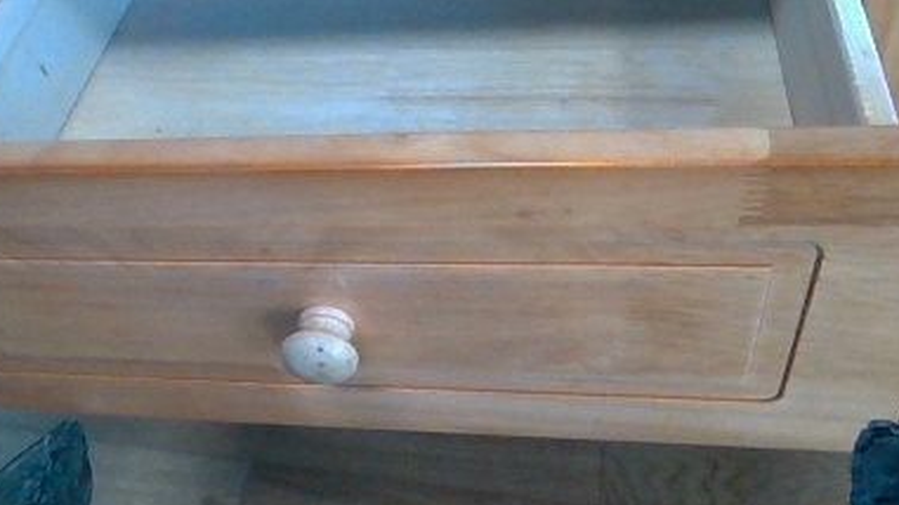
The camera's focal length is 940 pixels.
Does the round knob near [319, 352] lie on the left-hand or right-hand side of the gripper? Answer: left
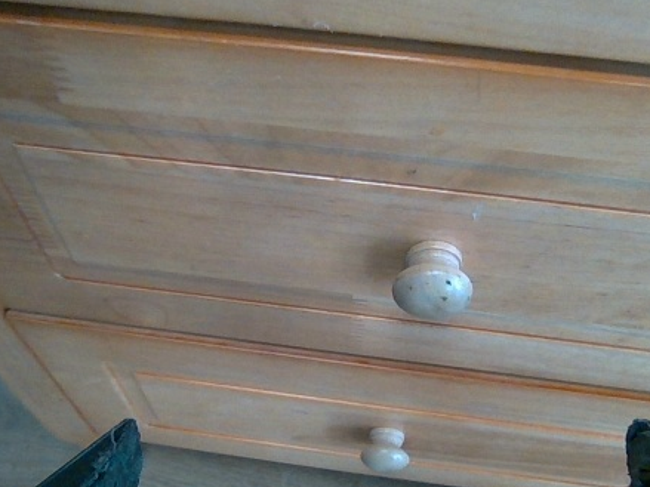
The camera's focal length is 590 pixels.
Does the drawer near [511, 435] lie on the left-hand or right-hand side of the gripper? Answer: right
